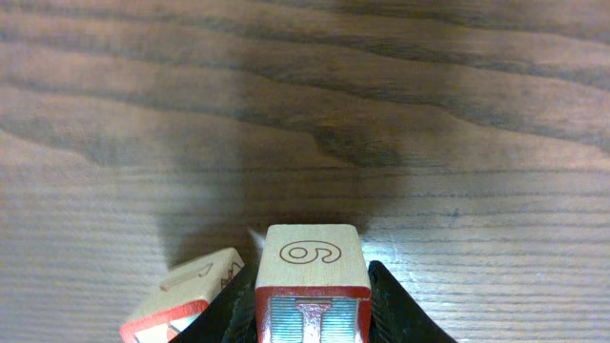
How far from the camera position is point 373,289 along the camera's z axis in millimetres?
79

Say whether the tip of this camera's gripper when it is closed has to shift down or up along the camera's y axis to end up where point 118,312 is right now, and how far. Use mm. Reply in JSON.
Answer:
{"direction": "down", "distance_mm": 22}

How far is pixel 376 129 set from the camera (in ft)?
0.33

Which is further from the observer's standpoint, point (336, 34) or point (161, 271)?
point (161, 271)

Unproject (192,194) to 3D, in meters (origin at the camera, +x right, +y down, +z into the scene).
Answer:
(-0.041, 0.008, 0.109)

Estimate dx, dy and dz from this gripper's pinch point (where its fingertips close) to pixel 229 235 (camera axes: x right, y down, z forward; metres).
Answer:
(-0.027, -0.011, 0.017)

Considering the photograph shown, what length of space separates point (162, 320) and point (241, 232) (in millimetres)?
37

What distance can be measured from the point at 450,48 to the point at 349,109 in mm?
36

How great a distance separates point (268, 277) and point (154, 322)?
0.114 ft

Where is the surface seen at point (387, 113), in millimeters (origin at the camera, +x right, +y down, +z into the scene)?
(26, -19, 100)

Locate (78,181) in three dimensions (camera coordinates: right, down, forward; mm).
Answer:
(-82, 3, 109)

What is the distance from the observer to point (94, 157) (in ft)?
0.35

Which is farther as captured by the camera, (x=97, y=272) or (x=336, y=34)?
(x=97, y=272)

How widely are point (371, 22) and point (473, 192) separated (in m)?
0.07

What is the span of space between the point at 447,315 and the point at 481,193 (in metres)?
0.05

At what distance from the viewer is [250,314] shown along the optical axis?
0.08 m

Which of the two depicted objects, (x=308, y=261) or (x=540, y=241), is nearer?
(x=308, y=261)

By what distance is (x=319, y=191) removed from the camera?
107 mm

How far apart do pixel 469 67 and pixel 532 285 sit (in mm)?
82

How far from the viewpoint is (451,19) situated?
9.2cm

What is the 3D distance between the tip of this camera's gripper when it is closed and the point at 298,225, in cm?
1.8

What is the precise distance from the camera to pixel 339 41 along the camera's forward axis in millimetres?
95

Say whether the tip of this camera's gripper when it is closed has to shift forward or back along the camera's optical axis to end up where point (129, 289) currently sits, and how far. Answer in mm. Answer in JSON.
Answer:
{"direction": "forward", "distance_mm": 24}

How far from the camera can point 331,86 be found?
98mm

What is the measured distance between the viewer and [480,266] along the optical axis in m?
0.11
